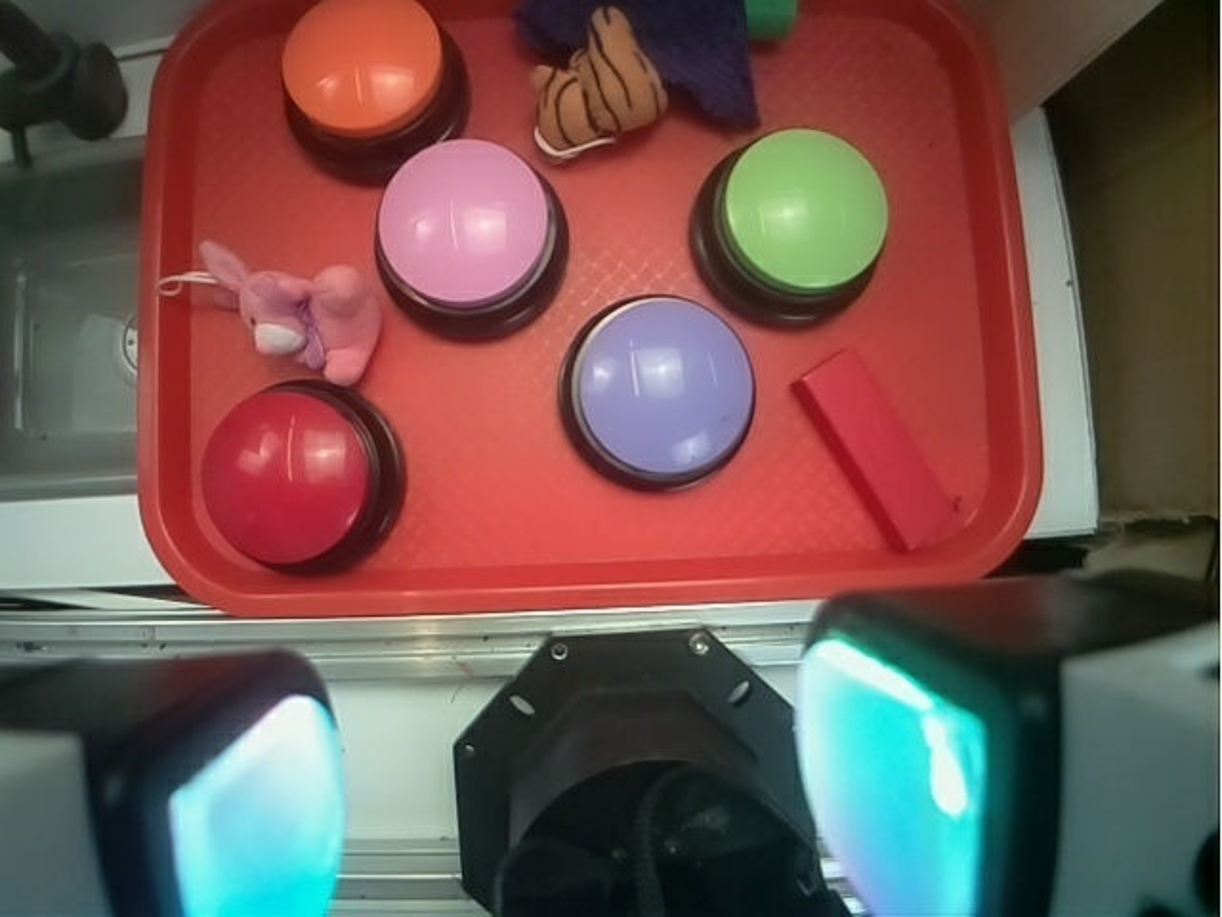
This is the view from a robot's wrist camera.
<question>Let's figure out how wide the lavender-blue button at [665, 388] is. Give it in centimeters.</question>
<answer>I'd estimate 8.0 centimeters.</answer>
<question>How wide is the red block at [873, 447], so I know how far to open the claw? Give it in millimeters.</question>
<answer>roughly 34 millimeters</answer>
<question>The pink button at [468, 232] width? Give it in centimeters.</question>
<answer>Close to 7.4 centimeters.</answer>
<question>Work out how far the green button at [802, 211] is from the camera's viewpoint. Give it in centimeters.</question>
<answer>I'd say 25.5 centimeters.</answer>
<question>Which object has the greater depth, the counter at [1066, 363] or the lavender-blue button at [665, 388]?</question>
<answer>The counter is the more distant one.</answer>
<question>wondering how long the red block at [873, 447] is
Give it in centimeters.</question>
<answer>It's 9.7 centimeters long.</answer>
